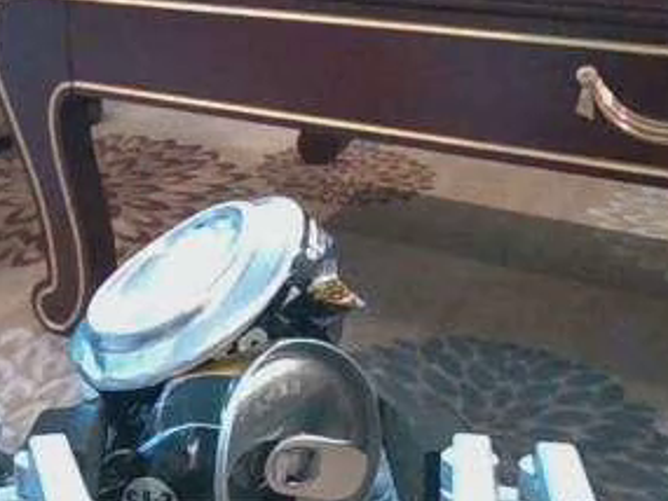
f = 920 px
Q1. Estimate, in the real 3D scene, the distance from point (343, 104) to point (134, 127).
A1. Close to 1.073 meters.

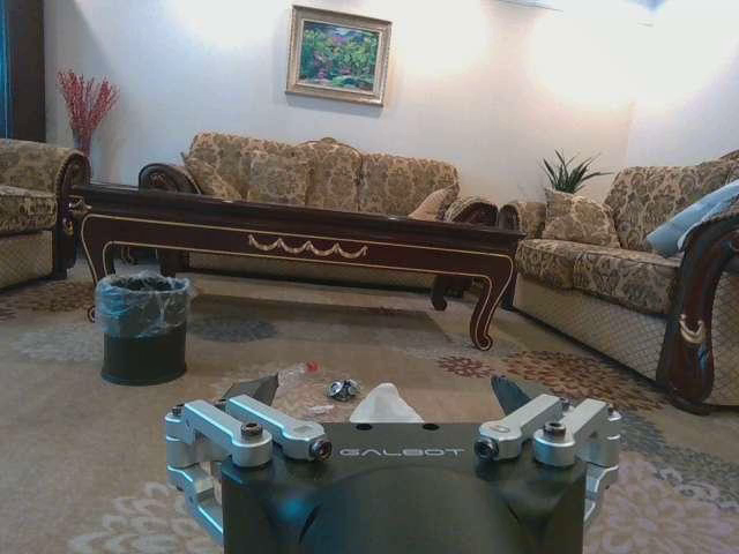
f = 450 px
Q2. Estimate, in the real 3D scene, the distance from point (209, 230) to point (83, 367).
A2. Close to 0.638 meters.

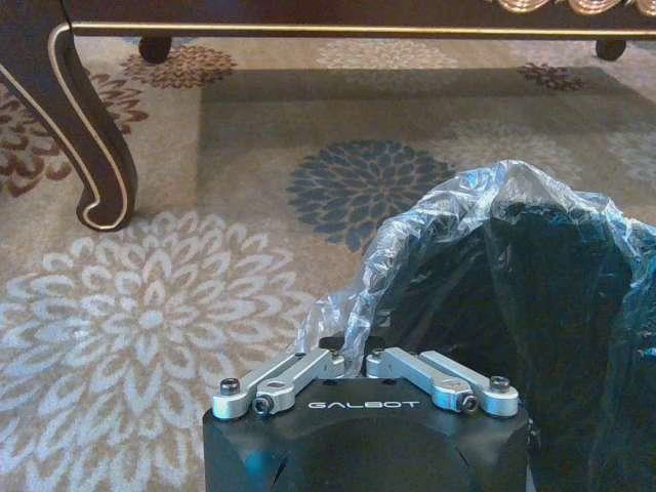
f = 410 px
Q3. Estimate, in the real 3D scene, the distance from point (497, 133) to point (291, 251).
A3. Close to 0.644 meters.

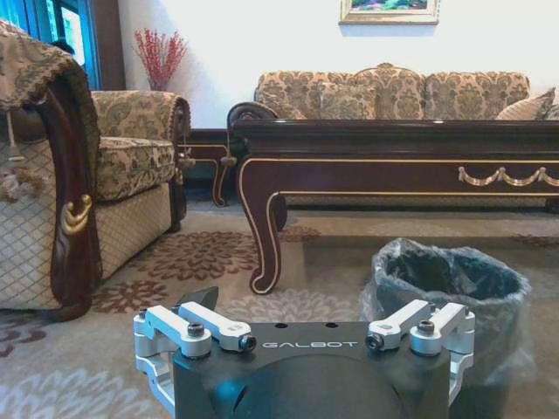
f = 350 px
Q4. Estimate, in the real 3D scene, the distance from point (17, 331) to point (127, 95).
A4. Close to 1.098 meters.

